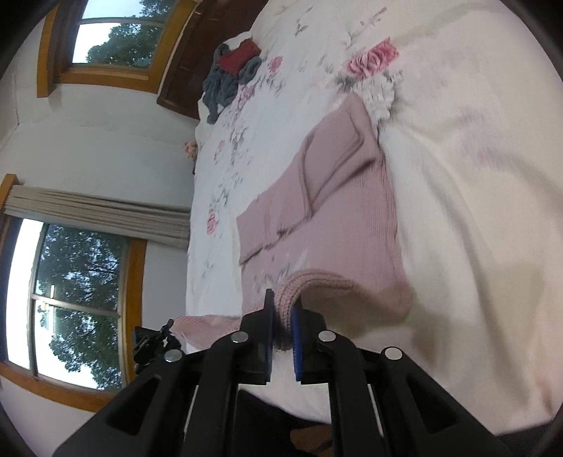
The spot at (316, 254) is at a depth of 0.321 metres.
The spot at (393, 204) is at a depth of 0.213 metres.
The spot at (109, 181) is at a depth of 1.443 metres.
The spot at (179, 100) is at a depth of 1.557 metres.
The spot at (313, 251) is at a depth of 0.328 metres.
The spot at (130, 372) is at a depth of 1.198 metres.
